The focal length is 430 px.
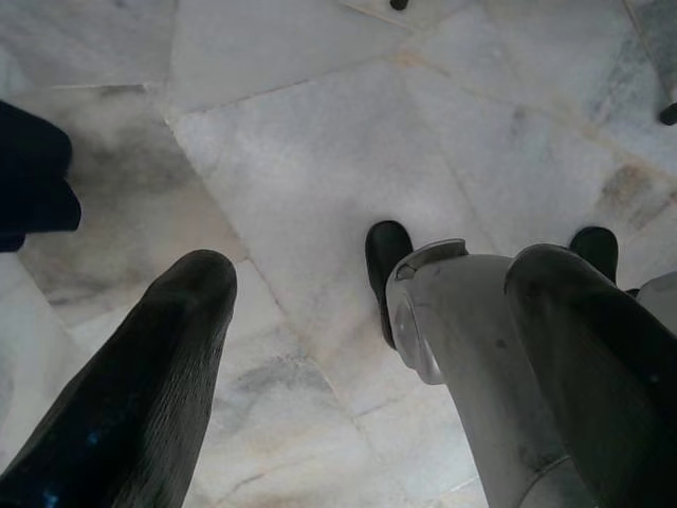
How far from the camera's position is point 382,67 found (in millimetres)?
576

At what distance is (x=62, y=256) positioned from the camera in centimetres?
61.4

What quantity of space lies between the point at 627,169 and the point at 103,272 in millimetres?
766

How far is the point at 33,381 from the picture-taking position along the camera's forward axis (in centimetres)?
64.7

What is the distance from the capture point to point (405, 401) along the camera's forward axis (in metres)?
0.646

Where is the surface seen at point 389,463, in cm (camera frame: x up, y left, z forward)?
(-32.1, -7.3, 66.3)

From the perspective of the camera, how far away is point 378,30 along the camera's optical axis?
0.568 meters

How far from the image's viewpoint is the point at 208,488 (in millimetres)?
661

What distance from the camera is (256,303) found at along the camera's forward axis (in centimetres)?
61.9

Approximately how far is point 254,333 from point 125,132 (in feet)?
1.106

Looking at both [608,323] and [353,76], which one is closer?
[608,323]

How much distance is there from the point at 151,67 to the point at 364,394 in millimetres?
554

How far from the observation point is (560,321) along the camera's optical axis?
3.13 inches

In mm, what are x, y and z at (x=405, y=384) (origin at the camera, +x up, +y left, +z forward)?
(-192, -94, 642)

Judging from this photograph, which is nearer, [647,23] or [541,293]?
[541,293]

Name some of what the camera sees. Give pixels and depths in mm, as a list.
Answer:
- marble floor (318, 139): 588 mm

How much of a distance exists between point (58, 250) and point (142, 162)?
18.2 centimetres
